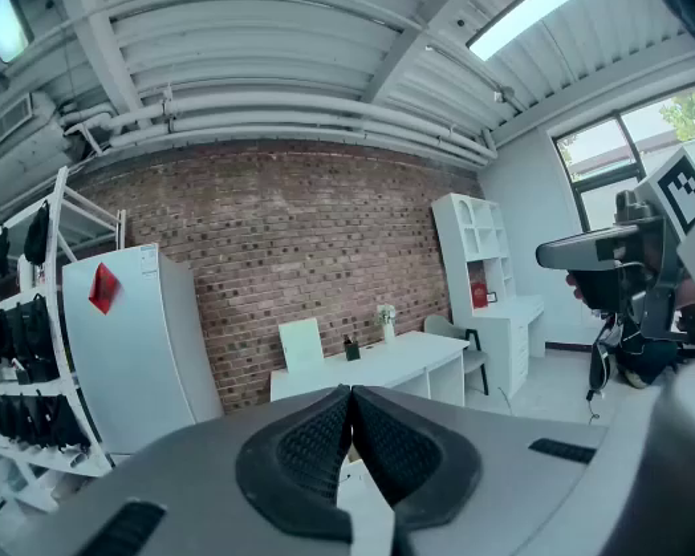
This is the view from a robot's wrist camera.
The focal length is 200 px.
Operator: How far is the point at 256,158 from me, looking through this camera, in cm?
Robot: The point at 256,158 sits about 134.1 cm away.
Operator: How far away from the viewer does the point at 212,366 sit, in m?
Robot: About 1.090 m from the camera.
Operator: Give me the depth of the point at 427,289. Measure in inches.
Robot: That's 72.4 in.
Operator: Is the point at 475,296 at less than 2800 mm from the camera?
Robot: yes
